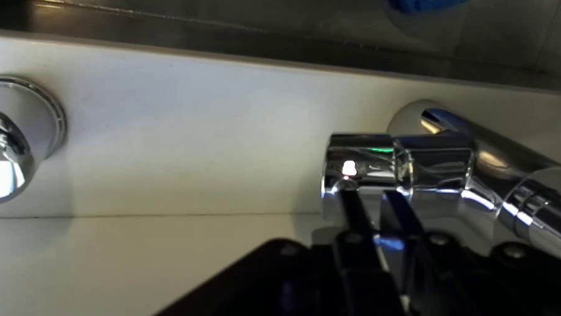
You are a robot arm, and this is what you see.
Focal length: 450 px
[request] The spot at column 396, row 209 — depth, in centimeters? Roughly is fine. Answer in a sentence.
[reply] Along the camera's viewing axis, the spot at column 396, row 209 is 15cm out.
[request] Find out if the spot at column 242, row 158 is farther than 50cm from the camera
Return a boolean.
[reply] False
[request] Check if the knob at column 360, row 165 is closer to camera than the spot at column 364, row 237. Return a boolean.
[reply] False
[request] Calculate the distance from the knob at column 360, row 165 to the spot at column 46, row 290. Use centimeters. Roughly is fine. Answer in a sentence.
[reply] From the knob at column 360, row 165 to the spot at column 46, row 290 it is 16cm.
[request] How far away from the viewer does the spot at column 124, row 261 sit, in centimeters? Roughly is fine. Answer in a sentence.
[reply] In this image, the depth of the spot at column 124, row 261 is roughly 23cm.
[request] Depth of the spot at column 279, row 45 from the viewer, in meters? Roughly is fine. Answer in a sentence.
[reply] The depth of the spot at column 279, row 45 is 0.41m.
